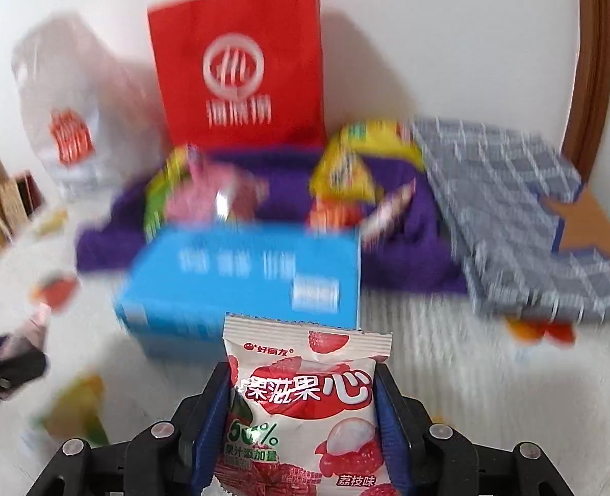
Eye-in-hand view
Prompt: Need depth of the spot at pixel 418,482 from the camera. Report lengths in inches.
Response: The camera is 2.2 in from the spot at pixel 418,482.

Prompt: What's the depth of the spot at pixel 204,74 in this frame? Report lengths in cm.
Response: Its depth is about 36.6 cm.

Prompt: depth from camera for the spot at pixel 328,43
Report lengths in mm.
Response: I'd say 423 mm.

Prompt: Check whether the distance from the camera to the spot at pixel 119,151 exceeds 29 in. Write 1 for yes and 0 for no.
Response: 0

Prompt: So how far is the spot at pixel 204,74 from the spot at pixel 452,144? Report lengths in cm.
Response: Around 35.3 cm, point to point.

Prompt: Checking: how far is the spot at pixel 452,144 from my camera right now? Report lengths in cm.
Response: Maybe 39.6 cm.

